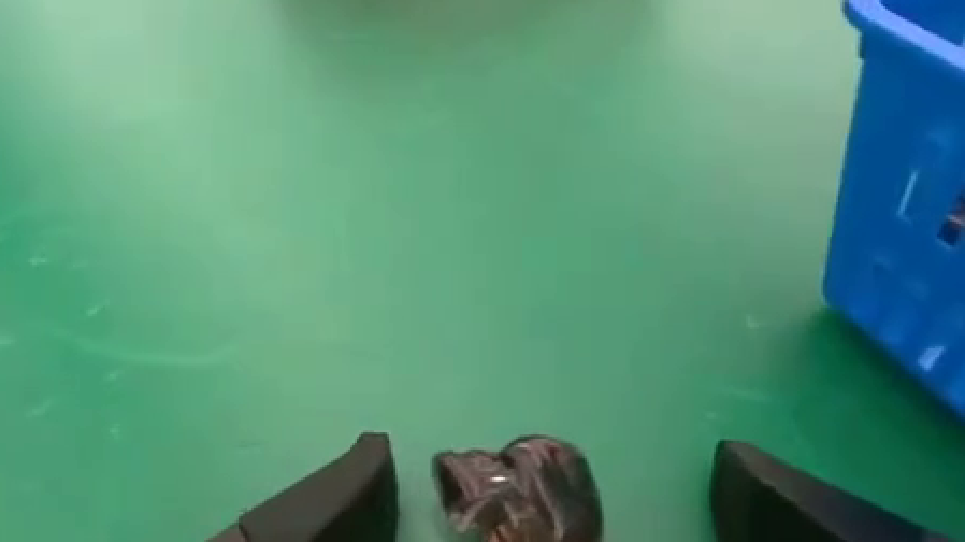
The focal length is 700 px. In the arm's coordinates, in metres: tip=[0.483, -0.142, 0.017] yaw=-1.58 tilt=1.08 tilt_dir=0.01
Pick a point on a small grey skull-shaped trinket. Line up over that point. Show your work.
Small grey skull-shaped trinket: pixel (521, 515)
Where the gripper would land: (560, 469)
Offset right in the image ≈ -0.006 m
Offset up in the image ≈ -0.011 m
Image right, in the arm's axes = (cos(yaw), sin(yaw)) = (cos(-1.58), sin(-1.58)) = (-0.009, -1.000)
Image up, in the arm's axes = (-sin(yaw), cos(yaw)) = (1.000, -0.009)
Move = offset right × image right + offset up × image up = -0.006 × (-0.009, -1.000) + (-0.011) × (1.000, -0.009) = (-0.011, 0.006) m
New position = tip + move = (0.483, -0.142) + (-0.011, 0.006) = (0.472, -0.136) m
Length of the move = √((-0.011)² + 0.006²) = 0.013 m
Lined up already (within 0.02 m)? 0.013 < 0.02, so yes
